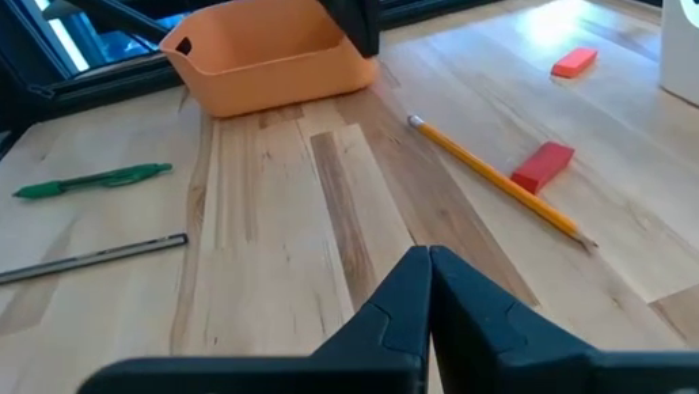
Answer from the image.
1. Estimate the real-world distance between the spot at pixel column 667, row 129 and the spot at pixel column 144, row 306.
It comes to 36.1cm.
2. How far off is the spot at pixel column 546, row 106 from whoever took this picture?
Its depth is about 34.4cm.
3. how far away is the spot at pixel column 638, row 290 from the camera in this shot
It's about 20.0cm away.
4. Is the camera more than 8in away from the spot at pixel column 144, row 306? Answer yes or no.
yes
